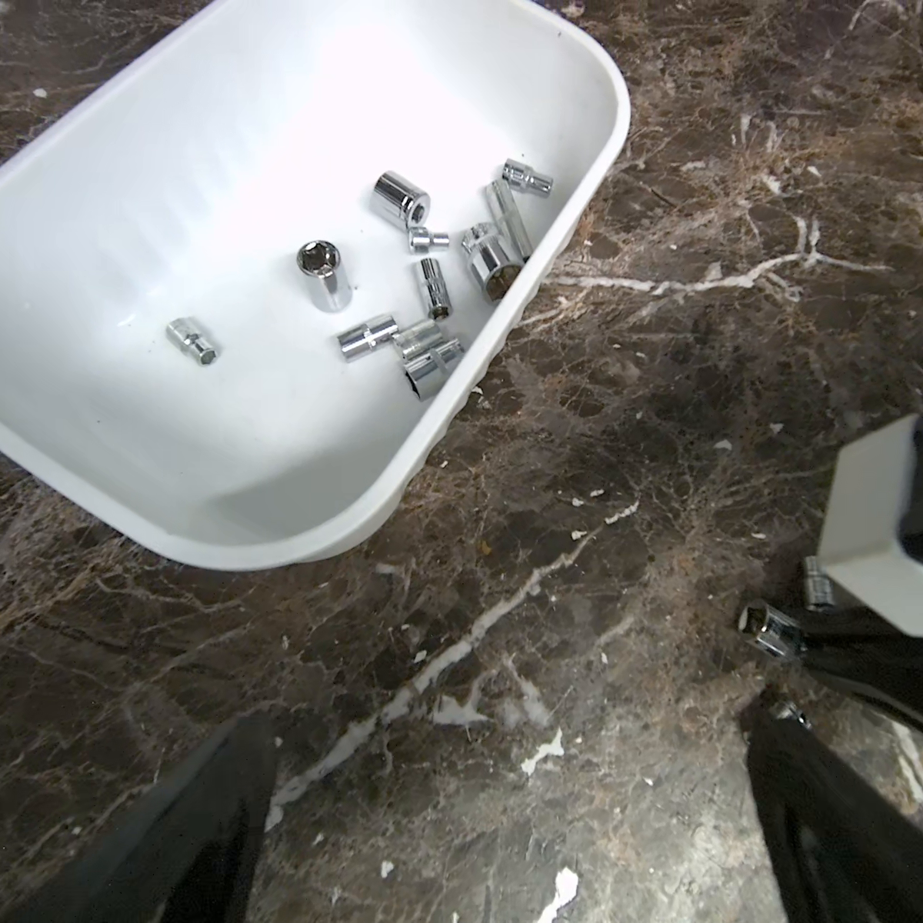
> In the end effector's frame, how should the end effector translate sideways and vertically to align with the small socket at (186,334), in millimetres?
left: 138, then up: 30
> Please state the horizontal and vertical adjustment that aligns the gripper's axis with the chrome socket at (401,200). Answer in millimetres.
left: 55, then up: 75
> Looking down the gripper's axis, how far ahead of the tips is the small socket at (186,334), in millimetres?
149
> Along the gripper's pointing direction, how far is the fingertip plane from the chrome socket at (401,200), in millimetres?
203
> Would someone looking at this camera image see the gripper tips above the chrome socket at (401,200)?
no
